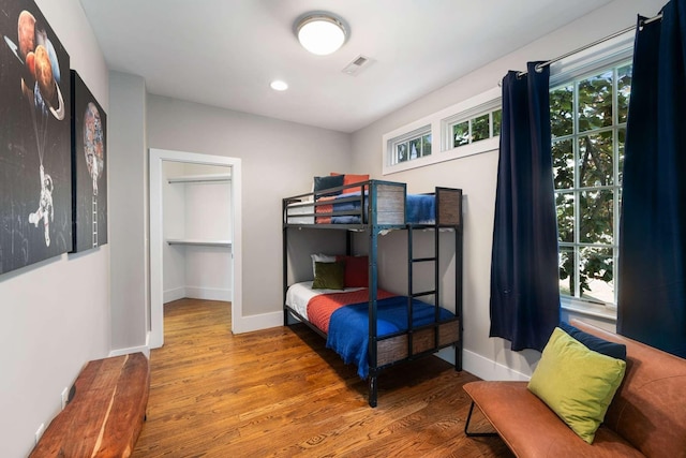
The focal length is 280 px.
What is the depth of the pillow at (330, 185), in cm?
313.9
